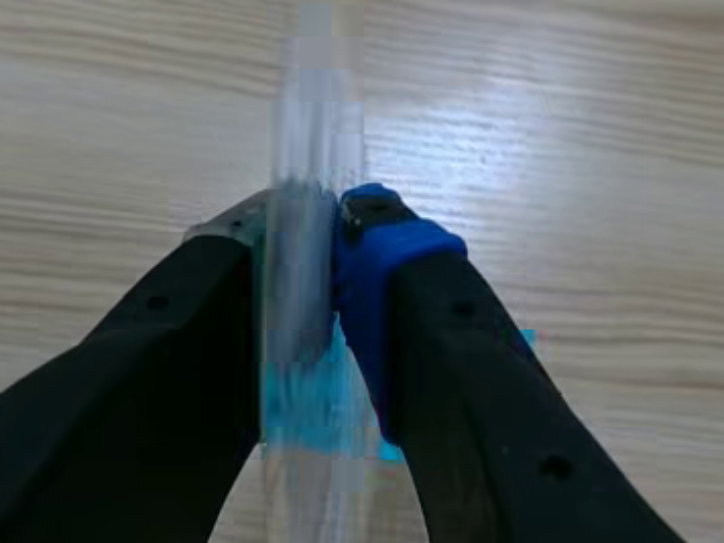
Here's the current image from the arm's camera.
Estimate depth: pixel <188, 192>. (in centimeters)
about 27.0 cm
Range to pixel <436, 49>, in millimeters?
about 298 mm
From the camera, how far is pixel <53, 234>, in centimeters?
about 26.1 cm
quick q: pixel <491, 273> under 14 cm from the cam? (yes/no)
no
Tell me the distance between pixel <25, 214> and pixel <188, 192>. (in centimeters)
about 5.2 cm
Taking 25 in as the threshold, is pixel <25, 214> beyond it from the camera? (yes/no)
no
